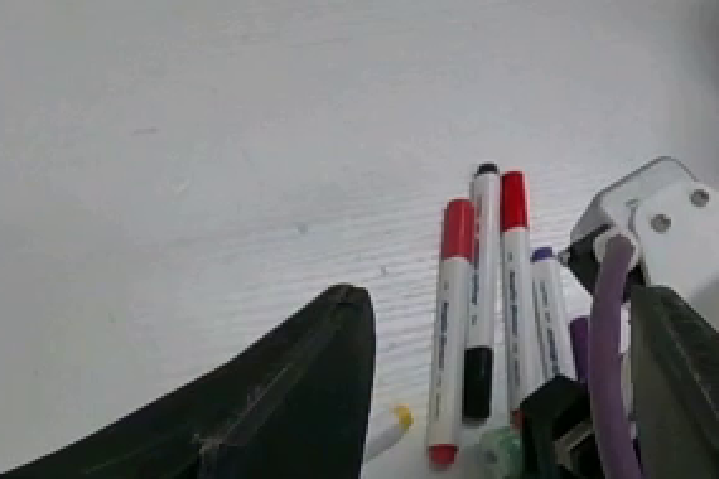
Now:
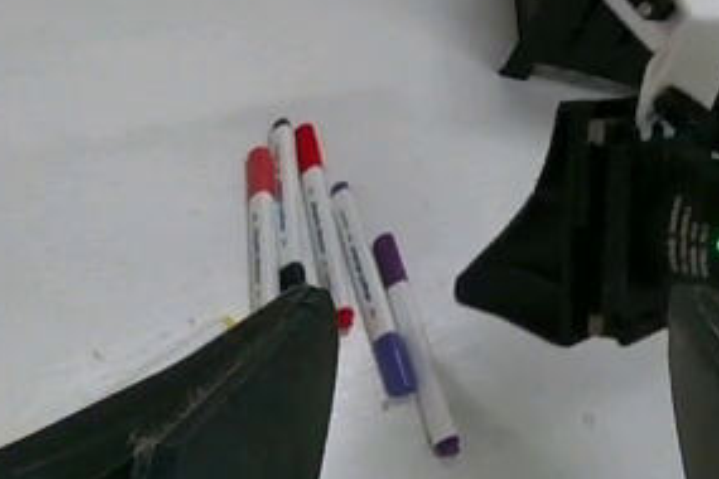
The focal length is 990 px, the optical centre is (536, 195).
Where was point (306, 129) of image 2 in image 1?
[514, 178]
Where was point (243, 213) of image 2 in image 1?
[434, 279]
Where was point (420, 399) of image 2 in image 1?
out of view
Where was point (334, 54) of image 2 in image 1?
[555, 78]
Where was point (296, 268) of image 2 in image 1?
[483, 352]
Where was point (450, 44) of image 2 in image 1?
[688, 69]
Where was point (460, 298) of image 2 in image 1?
hidden
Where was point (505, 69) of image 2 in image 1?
out of view
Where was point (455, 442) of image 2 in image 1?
out of view
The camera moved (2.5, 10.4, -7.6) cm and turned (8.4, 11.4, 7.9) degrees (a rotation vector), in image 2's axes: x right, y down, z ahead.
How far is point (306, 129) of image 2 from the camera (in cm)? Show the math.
Same point in image 1: (514, 178)
Lens distortion: small
Without the rotation = (514, 178) rotated by (-8.4, -11.4, -7.9) degrees = (321, 343)
Shift in y = 343 − 129 = 214 px
Pixels from centre = 343 − 195 = 148 px
Depth = (focal length × move down − pixels from centre × move ahead) / shift = (990 × 10.4 − 148 × (-7.6)) / 214 = (10296 − (-1124.8)) / 214 = 11420.8 / 214 = 53.4 cm
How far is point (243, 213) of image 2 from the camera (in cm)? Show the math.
Same point in image 1: (434, 279)
Lens distortion: small
Without the rotation = (434, 279) rotated by (-8.4, -11.4, -7.9) degrees = (247, 463)
Shift in y = 463 − 213 = 250 px
Pixels from centre = 463 − 195 = 268 px
Depth = (focal length × move down − pixels from centre × move ahead) / shift = (990 × 10.4 − 268 × (-7.6)) / 250 = (10296 − (-2036.8)) / 250 = 12332.8 / 250 = 49.3 cm
